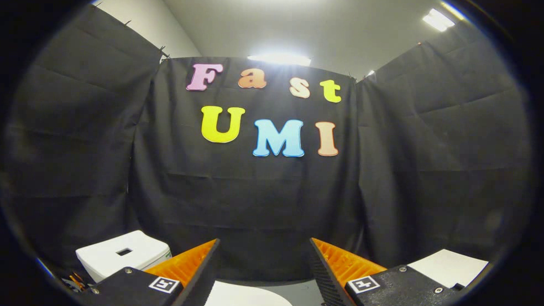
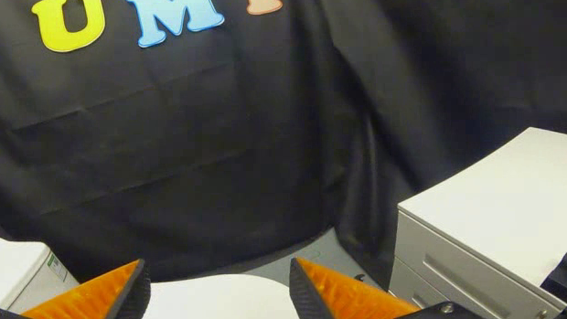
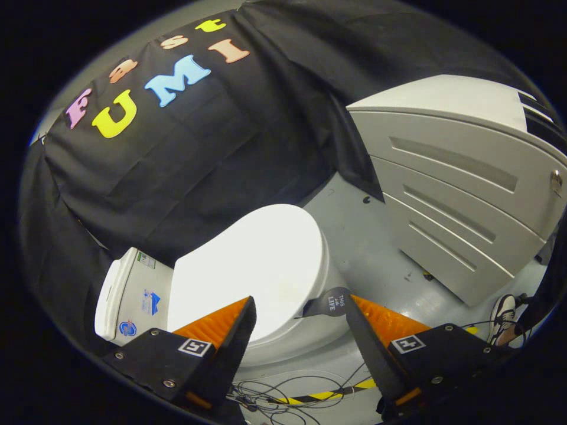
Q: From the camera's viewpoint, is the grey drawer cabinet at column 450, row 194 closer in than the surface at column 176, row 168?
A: Yep
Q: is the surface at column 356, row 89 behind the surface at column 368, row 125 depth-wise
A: Yep
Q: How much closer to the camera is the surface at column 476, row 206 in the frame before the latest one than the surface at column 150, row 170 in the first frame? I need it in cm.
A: 70.2 centimeters
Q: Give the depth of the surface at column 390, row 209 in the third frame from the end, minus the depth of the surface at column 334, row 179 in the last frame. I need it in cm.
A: -29.4 centimeters
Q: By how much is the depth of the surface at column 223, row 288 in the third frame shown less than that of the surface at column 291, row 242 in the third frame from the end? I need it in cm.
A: 81.1 centimeters
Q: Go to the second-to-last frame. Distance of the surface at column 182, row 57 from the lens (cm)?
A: 108.5 centimeters
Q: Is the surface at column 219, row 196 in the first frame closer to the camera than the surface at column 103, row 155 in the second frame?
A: Nope
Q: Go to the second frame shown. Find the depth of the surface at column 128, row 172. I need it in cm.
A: 104.6 centimeters
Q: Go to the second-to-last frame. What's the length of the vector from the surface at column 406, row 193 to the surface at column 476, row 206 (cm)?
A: 68.2 centimeters
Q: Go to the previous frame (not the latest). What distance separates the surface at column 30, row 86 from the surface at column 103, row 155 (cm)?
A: 45.3 centimeters
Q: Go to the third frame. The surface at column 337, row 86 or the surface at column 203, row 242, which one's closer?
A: The surface at column 337, row 86
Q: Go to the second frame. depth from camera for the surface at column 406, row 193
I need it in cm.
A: 102.9 centimeters
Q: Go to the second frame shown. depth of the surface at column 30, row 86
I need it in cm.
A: 83.3 centimeters
